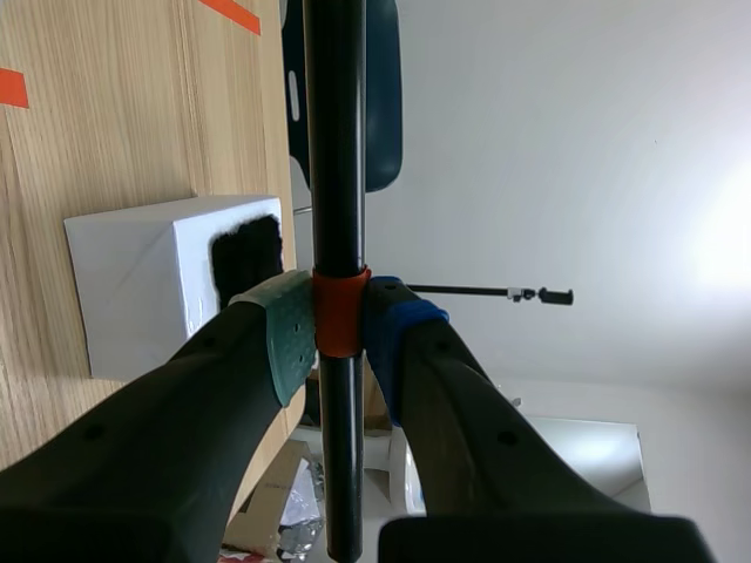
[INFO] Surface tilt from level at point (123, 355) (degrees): 88 deg
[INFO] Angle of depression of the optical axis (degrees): 12 deg
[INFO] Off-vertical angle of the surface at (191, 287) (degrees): 88 deg
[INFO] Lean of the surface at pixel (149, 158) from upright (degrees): 90 deg
